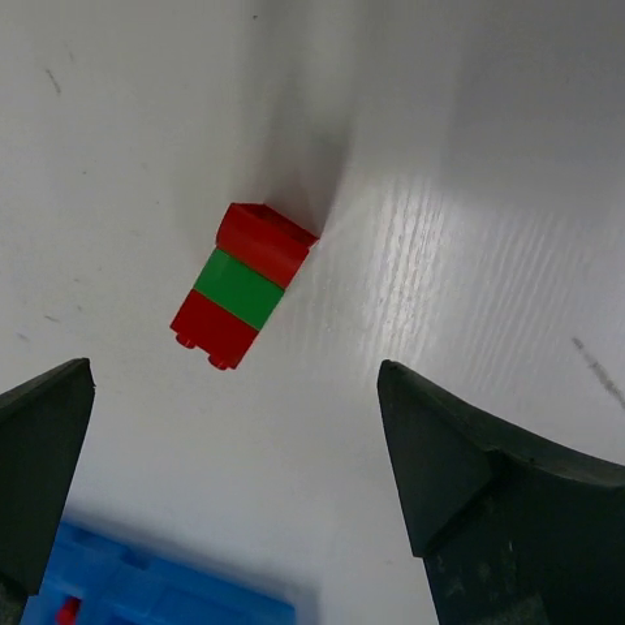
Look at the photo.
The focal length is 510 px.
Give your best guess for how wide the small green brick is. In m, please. About 0.019 m across.
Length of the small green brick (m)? Maybe 0.031 m.
